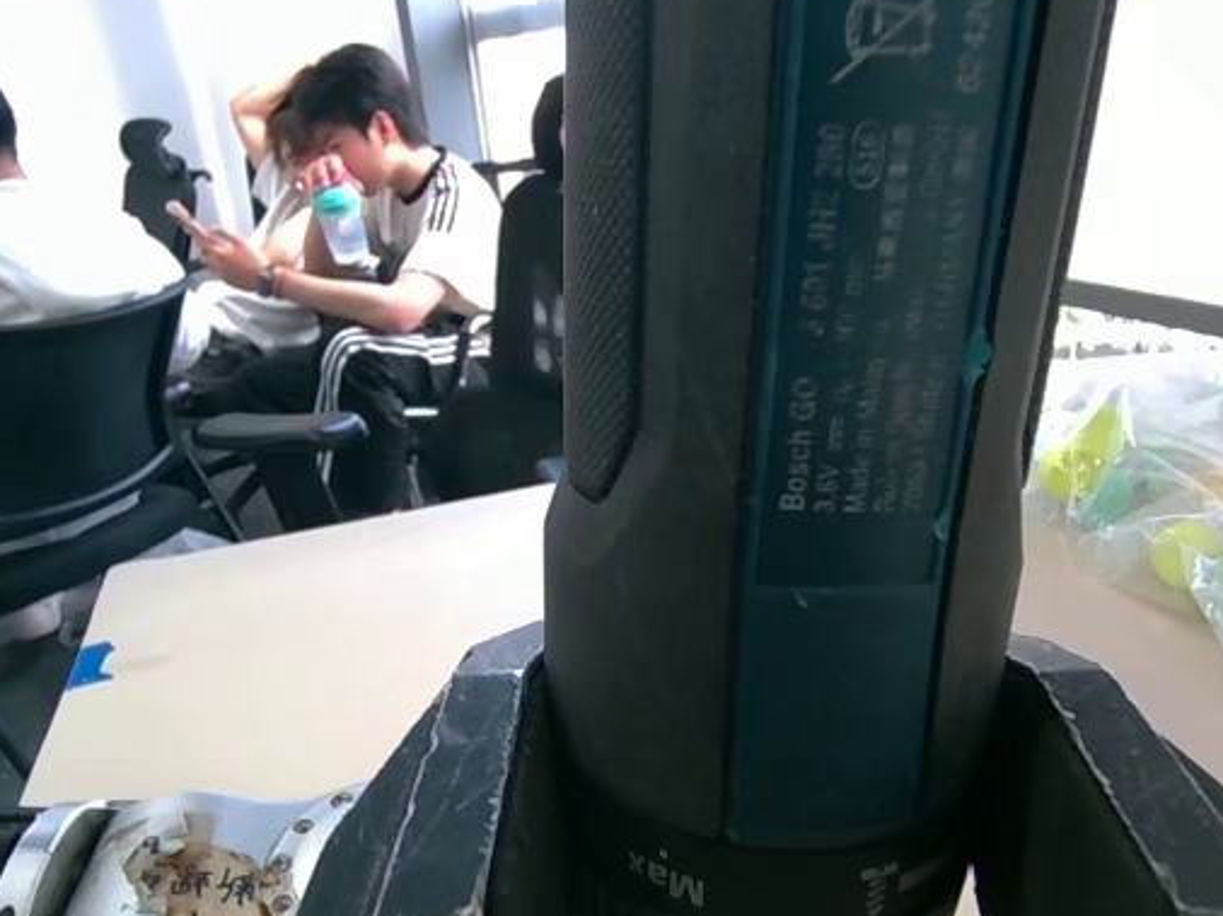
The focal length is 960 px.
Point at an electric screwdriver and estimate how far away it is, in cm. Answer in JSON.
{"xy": [827, 160], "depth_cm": 5.5}
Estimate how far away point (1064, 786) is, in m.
0.067
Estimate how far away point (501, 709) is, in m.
0.072
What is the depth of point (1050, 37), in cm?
5.6
